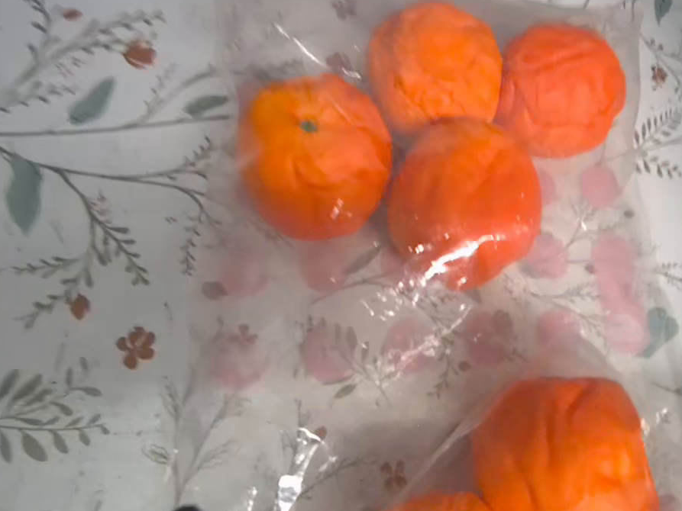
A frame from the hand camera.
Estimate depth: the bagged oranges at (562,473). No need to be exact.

17 cm.

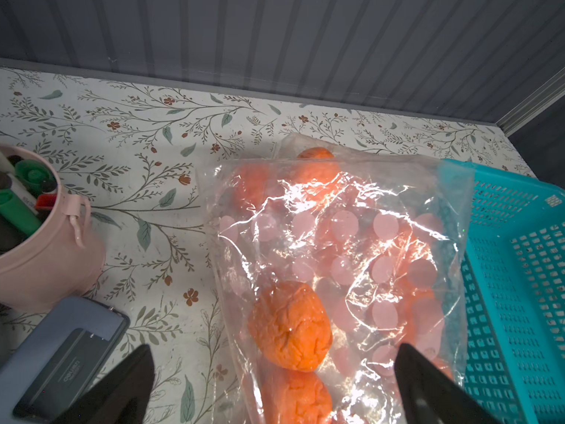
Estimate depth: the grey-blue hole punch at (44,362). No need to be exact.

18 cm.

